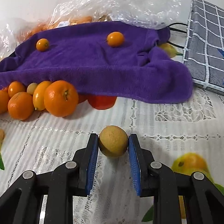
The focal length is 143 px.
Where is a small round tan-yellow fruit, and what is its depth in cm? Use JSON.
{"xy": [113, 141], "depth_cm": 10.8}
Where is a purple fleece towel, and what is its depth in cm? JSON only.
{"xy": [92, 67], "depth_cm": 16.6}
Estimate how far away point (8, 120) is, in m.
0.173
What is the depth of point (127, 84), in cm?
16.6
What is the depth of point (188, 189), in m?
0.060
